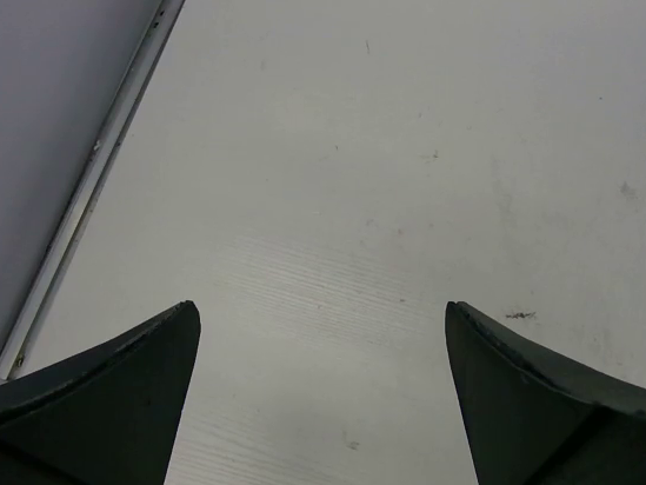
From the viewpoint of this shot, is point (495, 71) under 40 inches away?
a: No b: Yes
b
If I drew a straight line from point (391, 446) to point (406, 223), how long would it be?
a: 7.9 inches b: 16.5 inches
a
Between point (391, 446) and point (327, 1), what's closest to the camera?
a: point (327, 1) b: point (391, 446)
b
